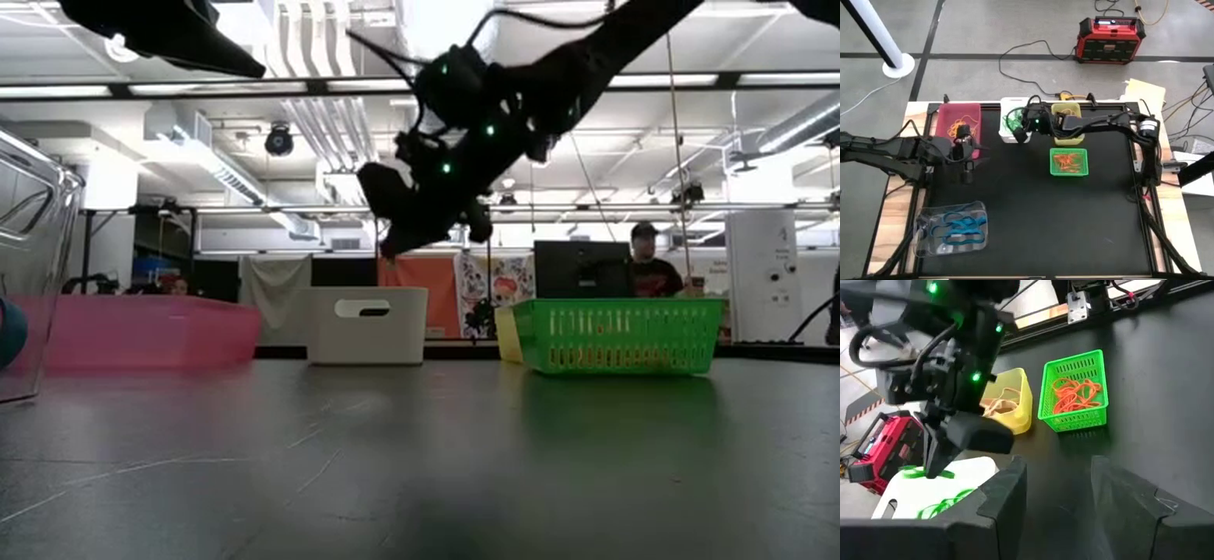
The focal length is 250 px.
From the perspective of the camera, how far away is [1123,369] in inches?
19.29

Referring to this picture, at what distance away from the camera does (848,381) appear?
12.546ft

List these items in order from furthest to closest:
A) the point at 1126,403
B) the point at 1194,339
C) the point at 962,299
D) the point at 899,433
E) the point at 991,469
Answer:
the point at 899,433 > the point at 1194,339 > the point at 1126,403 > the point at 991,469 > the point at 962,299

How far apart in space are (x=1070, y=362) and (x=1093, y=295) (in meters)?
0.239

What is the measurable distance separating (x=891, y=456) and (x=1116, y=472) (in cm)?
176.5

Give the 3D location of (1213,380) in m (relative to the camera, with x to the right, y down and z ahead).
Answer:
(0.301, -0.065, 0.393)

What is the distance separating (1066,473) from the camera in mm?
390

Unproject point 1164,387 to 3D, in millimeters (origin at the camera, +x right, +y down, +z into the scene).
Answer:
(236, -55, 422)

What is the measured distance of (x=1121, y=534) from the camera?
7.6 centimetres

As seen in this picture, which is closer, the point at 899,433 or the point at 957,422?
the point at 957,422

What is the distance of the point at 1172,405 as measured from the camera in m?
0.392

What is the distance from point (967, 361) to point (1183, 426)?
1.039 ft

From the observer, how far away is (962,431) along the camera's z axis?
228 mm

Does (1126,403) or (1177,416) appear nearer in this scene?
(1177,416)

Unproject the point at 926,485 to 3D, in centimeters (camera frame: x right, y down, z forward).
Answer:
(-17.0, 11.1, 43.0)

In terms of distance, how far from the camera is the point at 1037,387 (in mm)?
562

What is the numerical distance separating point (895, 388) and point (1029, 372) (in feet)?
1.340

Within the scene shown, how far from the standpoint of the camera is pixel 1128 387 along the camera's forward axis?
454mm

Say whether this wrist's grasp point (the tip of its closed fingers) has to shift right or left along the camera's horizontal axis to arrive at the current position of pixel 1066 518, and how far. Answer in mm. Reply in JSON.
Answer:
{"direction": "right", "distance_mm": 40}

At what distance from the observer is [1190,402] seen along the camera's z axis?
383 millimetres

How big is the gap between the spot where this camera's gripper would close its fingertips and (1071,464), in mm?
299

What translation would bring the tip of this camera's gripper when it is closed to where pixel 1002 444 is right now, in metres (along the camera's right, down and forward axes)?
(-0.038, 0.004, 0.140)

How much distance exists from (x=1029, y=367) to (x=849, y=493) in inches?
83.84

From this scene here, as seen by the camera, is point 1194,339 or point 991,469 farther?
point 1194,339

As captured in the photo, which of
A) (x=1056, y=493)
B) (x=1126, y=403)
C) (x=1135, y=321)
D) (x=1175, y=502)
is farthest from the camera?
(x=1135, y=321)

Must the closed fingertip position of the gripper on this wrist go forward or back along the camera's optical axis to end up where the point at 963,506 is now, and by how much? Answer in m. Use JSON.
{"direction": "back", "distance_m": 0.045}

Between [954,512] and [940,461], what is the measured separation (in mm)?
258
